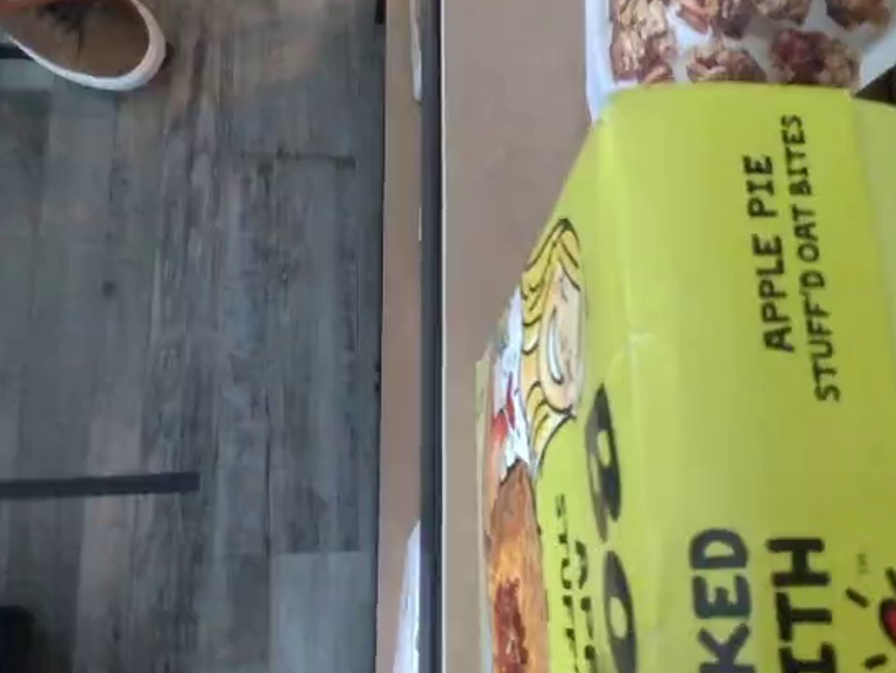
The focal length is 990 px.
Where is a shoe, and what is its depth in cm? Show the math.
Position in the image: (101, 40)
Endpoints: (34, 59), (160, 30)
Size in the image = sqrt((160 - 34)**2 + (59 - 30)**2) = 129 px
Actual size ~ 13.1 cm
Distance from the camera = focal length * actual size / size in the image = 990 * 13.1 / 129 = 100.5 cm
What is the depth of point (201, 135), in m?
1.064
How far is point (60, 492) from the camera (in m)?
0.945
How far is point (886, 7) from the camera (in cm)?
20.5
